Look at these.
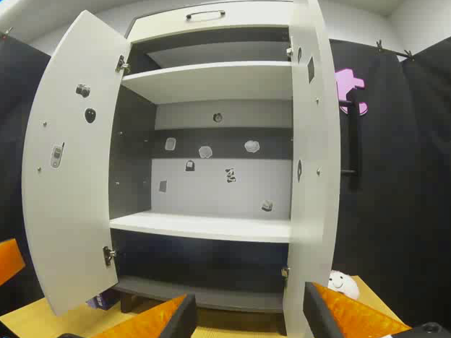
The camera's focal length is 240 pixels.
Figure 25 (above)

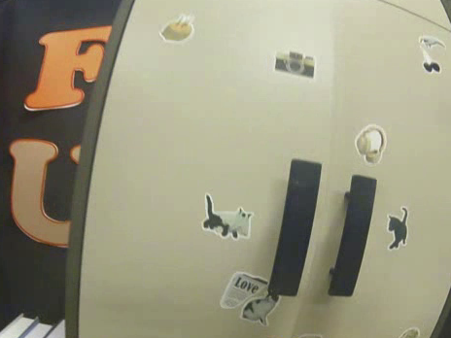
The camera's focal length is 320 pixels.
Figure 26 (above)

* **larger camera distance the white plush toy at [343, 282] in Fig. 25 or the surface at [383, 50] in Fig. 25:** The surface at [383, 50] in Fig. 25
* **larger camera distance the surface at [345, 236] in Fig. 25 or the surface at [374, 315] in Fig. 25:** The surface at [345, 236] in Fig. 25
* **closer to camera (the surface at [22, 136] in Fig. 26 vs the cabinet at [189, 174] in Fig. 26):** The cabinet at [189, 174] in Fig. 26
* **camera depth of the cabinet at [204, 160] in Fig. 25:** 83.0 centimeters
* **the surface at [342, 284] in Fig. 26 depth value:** 29.7 centimeters
